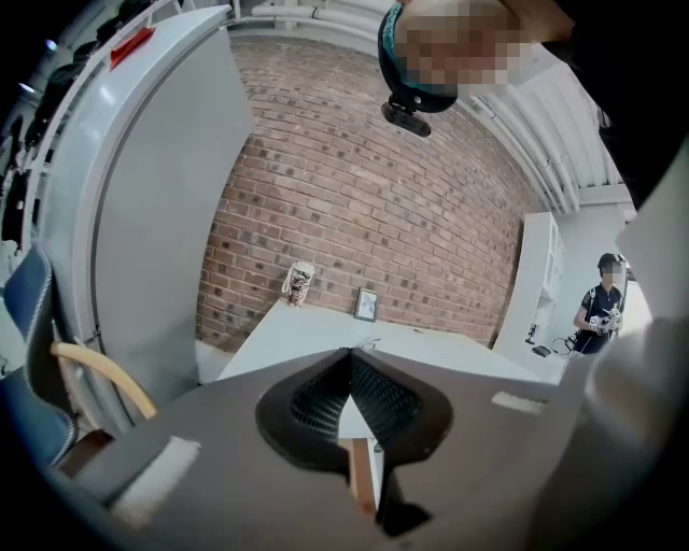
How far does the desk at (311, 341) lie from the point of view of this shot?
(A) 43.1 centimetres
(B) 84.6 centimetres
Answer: (A) 43.1 centimetres
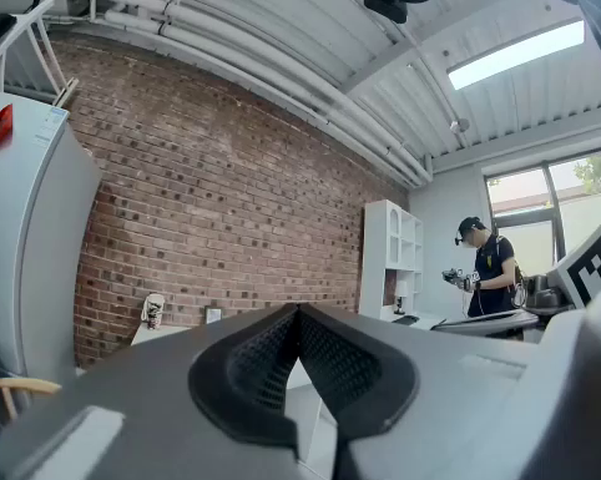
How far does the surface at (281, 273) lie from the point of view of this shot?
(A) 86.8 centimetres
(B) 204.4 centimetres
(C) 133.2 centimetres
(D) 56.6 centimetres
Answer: (C) 133.2 centimetres
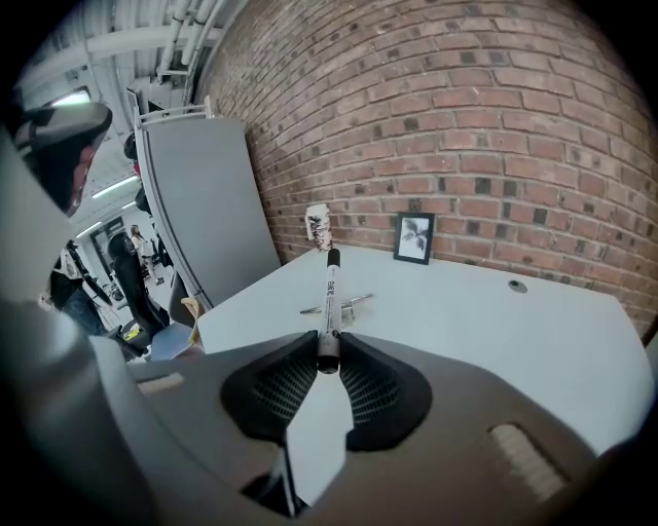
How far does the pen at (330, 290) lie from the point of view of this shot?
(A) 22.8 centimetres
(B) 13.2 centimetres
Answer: (B) 13.2 centimetres
